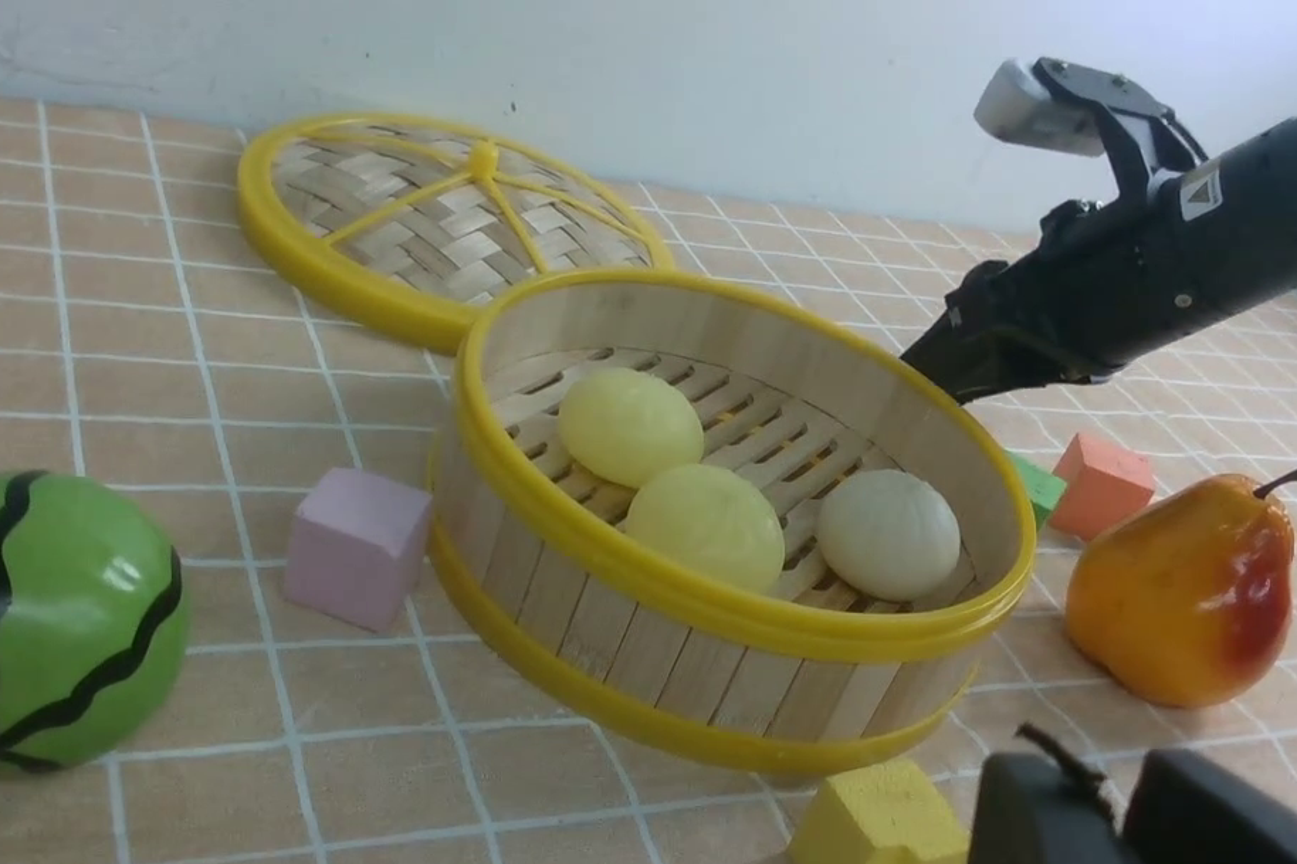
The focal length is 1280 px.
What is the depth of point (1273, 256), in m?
0.432
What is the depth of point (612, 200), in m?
0.699
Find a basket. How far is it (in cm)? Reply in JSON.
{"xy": [792, 683], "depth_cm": 39.2}
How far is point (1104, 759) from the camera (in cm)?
46.9
